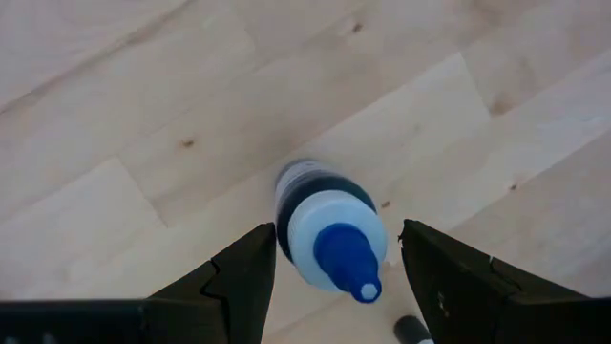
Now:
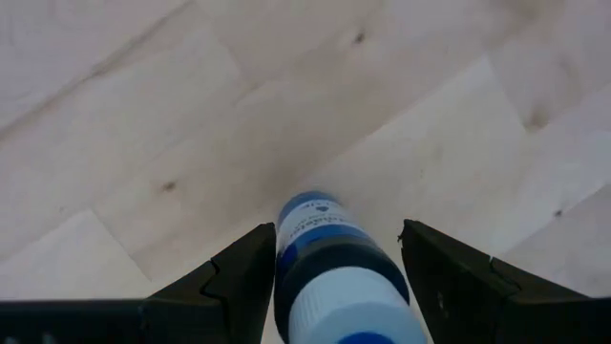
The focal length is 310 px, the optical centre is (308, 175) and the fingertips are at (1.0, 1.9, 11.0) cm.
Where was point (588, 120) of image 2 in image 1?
[540, 112]
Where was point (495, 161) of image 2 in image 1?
[463, 141]
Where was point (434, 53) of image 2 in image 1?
[418, 45]
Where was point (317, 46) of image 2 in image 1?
[320, 32]
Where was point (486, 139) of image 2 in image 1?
[456, 121]
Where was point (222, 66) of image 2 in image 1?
[239, 43]
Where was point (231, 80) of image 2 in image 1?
[245, 55]
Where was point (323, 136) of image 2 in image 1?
[320, 109]
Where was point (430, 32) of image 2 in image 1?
[415, 27]
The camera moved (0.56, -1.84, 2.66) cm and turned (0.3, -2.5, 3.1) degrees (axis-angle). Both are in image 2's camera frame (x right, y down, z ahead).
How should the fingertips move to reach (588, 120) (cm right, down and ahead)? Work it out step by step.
Match in image 1: (540, 112)
Lens distortion: small
Without the rotation = (540, 112) rotated by (-0.3, 2.5, -3.1) degrees = (558, 98)
Parallax in x = 558 - 588 = -30 px
Pixels from centre = 558 - 308 = 250 px
Depth = (focal length * move right - pixels from centre * move ahead) / parallax = (310 * 0.56 - 250 * 2.66) / (-30) = (173.6 - 665) / (-30) = -491.4 / (-30) = 16.4 cm
Right of the camera: about 15.0 cm
Down from the camera: about -2.9 cm
From the fingertips = (right, down, depth) - fingertips = (15.0, -2.9, 16.4) - (1.0, 1.9, 11.0) = (14.0, -4.8, 5.4) cm
Between the fingers? no
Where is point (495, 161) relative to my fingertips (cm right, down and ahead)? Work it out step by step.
Match in image 1: (463, 141)
Lens distortion: small
Without the rotation = (463, 141) rotated by (-0.3, 2.5, -3.1) degrees = (478, 133)
Parallax in y = 133 - 161 = -28 px
Pixels from centre = 133 - 175 = -42 px
Depth = (focal length * move down - pixels from centre * move ahead) / parallax = (310 * (-1.84) - (-42) * 2.66) / (-28) = (-570.4 - (-111.72)) / (-28) = -458.68 / (-28) = 16.4 cm
Right of the camera = (x - centre x) * depth / focal length = (495 - 308) * 16.4 / 310 = 9.9 cm
Down from the camera = (y - centre y) * depth / focal length = (161 - 175) * 16.4 / 310 = -0.7 cm
From the fingertips = (right, down, depth) - fingertips = (9.9, -0.7, 16.4) - (1.0, 1.9, 11.0) = (8.9, -2.6, 5.4) cm
Between the fingers? no
